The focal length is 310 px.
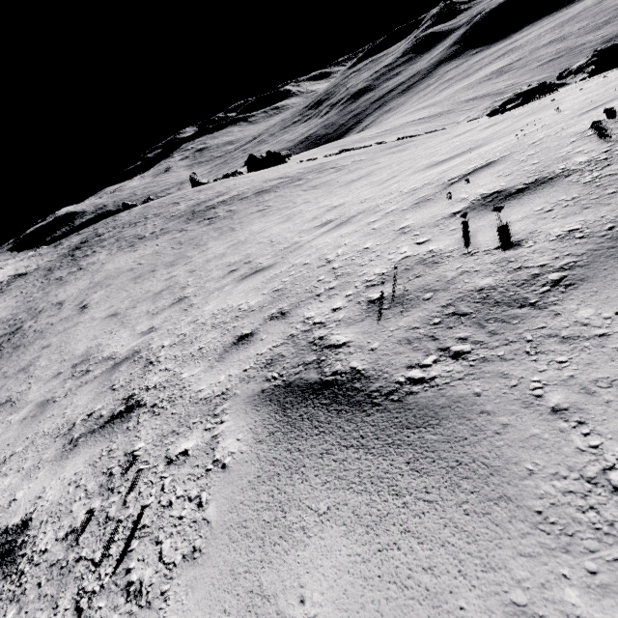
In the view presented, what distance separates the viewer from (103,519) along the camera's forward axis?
5.56ft

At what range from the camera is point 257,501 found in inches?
48.4

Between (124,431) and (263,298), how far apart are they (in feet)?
5.72

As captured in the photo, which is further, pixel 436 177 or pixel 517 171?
pixel 436 177

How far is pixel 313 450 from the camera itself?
1.29 meters

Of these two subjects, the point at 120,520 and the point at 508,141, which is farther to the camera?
the point at 508,141

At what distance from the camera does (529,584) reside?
66 cm

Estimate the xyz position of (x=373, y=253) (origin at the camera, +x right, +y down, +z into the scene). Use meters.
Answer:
(0.56, -0.49, 2.71)

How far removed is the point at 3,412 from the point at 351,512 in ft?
25.8

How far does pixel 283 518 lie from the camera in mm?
1109

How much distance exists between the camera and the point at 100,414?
3232 millimetres

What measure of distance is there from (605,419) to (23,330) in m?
18.8

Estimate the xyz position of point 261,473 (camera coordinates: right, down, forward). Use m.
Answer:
(-0.21, 0.71, 1.34)

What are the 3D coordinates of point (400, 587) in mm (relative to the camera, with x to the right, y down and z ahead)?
(229, 700, 777)

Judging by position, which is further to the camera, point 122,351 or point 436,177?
point 122,351

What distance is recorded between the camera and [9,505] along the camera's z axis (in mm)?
2594

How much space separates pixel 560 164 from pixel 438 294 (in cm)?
145

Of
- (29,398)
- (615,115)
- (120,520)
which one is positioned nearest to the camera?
(120,520)

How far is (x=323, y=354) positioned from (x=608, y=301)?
1.25m

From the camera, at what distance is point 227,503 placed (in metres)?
1.31

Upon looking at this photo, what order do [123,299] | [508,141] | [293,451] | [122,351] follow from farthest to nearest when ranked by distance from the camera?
[123,299] → [122,351] → [508,141] → [293,451]

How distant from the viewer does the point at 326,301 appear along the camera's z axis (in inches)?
95.0

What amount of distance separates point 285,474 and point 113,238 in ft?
118
